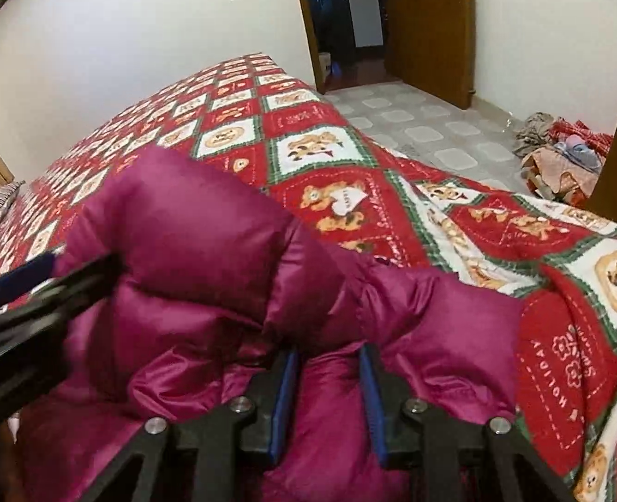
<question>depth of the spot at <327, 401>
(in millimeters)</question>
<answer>92 millimeters</answer>
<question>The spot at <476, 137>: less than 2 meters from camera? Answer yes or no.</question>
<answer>yes</answer>
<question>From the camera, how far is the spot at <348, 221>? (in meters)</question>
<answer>0.190 meters</answer>
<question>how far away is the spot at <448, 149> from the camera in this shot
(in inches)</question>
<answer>49.9 inches</answer>
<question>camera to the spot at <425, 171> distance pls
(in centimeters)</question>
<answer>34.9 centimeters</answer>
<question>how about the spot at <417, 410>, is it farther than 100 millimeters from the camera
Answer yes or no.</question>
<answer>no</answer>
